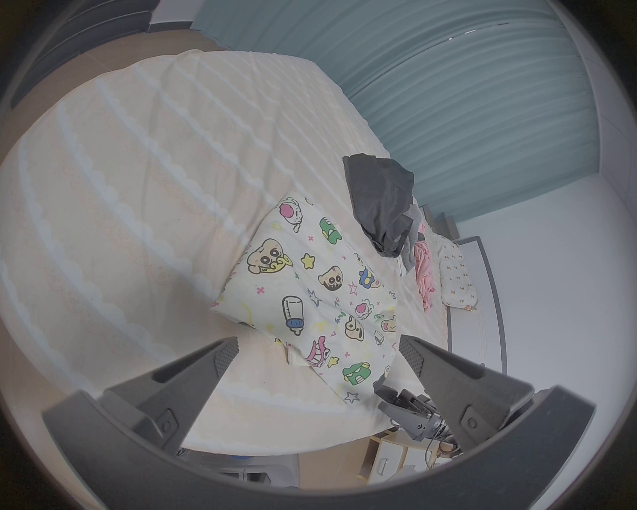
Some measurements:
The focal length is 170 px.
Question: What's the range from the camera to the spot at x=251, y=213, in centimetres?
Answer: The camera is 22.0 centimetres from the spot at x=251, y=213.

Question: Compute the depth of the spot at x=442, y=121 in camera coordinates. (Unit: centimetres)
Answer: Close to 95.3 centimetres.

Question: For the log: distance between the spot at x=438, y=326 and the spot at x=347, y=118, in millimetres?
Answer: My estimate is 1214 millimetres.

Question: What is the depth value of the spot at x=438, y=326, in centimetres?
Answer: Roughly 85.2 centimetres.

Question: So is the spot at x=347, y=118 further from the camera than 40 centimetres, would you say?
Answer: yes

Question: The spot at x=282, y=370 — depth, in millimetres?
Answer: Close to 186 millimetres.

